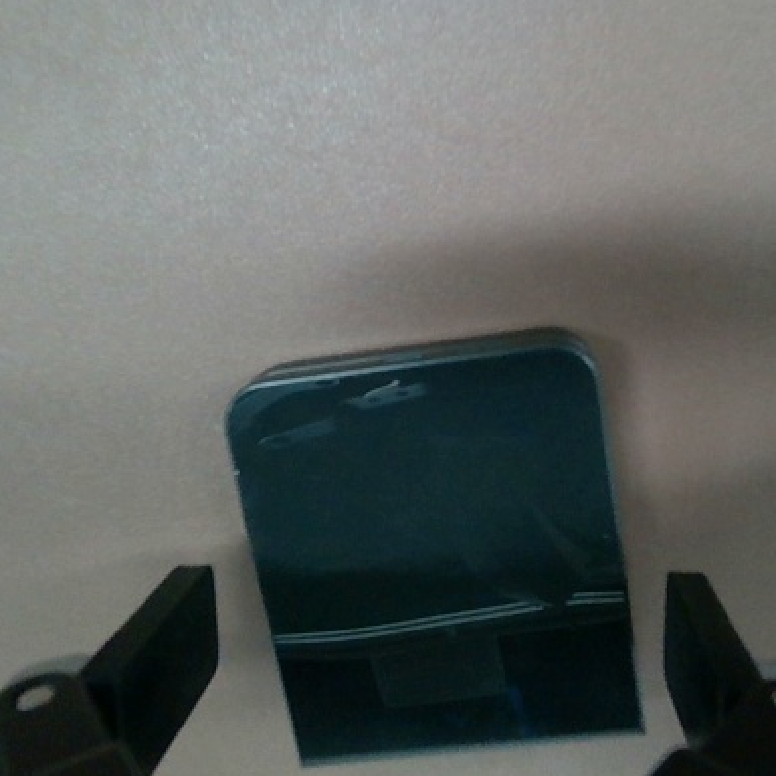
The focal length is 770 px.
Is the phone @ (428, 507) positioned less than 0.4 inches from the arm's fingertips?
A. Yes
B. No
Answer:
B
